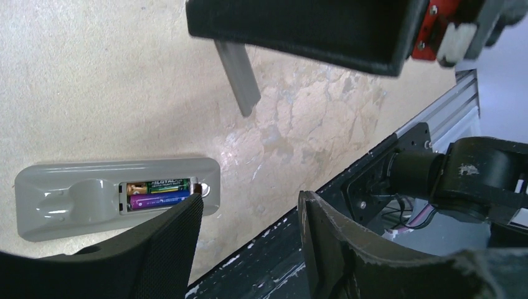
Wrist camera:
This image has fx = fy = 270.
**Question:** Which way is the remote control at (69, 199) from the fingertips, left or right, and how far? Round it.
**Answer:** 12 centimeters left, approximately.

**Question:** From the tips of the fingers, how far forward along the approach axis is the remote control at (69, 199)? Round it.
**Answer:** Something like 1 centimeter.

